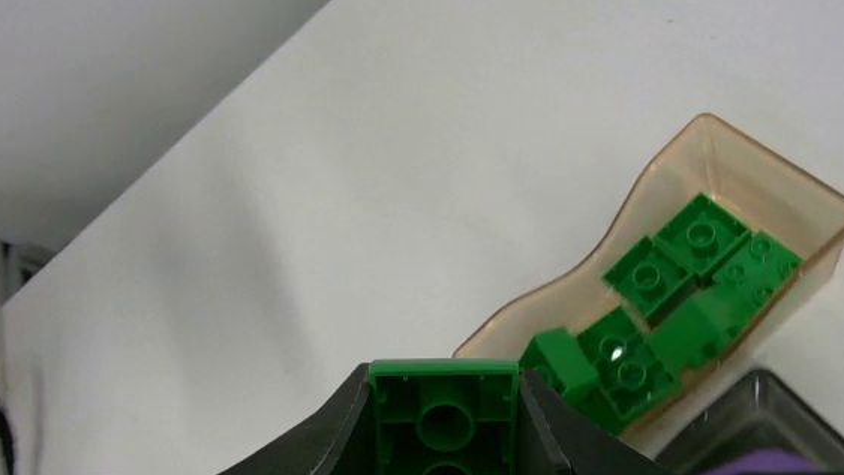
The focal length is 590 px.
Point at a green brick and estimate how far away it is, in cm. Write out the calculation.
Position in the image: (645, 277)
Edges: (628, 301), (672, 257)
Apparent size = √((672 - 628)² + (301 - 257)²) = 62 px
Physical size ≈ 2.9 cm
Distance from the camera = focal length · physical size / apparent size = 590 · 2.9 / 62 = 27.6 cm
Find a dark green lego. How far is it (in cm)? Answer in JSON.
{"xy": [444, 412], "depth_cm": 13.7}
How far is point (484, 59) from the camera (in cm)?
41.2
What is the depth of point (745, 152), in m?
0.248
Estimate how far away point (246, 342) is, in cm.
42.3
